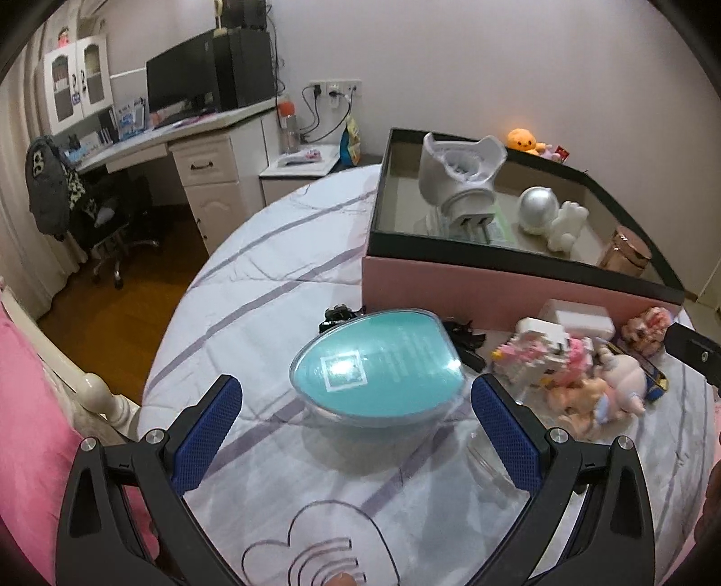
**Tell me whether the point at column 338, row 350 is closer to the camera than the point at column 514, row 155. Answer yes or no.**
Yes

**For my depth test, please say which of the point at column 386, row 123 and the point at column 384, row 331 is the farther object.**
point at column 386, row 123

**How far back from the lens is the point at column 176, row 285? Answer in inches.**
48.0

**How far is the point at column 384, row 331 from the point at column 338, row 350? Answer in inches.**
0.9

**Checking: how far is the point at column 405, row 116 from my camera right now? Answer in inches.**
42.9

